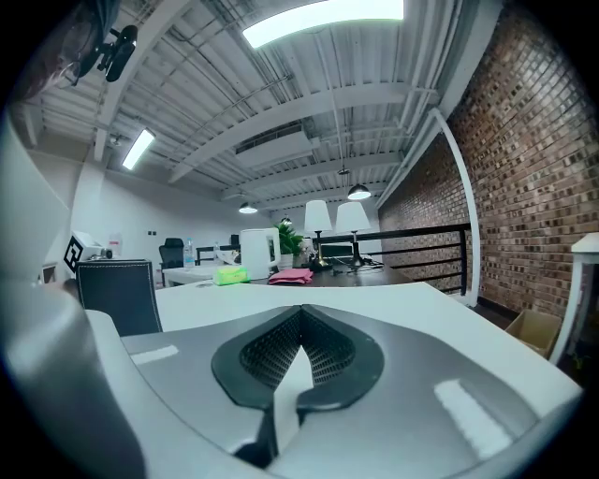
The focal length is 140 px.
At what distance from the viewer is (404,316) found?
0.619 ft

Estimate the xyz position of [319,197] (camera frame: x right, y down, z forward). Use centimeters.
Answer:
(65.1, -138.9, 487.5)

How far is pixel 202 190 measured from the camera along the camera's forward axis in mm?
3487

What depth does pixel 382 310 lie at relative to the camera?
23.0 cm

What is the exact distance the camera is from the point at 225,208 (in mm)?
4189

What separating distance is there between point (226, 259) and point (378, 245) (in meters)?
4.711

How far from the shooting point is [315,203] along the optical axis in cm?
77.0

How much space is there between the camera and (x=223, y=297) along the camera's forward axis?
0.356 meters

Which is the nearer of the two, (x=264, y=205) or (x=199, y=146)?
(x=199, y=146)

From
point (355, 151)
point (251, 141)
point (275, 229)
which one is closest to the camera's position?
point (275, 229)

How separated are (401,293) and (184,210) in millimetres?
4334

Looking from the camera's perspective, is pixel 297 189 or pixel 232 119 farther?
pixel 297 189

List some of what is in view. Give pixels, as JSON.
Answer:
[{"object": "holder", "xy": [116, 294]}]

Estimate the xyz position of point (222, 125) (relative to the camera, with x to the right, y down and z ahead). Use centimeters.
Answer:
(-137.7, -194.3, 189.5)

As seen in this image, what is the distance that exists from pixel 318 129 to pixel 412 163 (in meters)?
2.174

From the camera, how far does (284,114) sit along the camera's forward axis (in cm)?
171.4

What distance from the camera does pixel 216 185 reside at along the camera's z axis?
3797mm

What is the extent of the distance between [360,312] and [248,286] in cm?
37.6
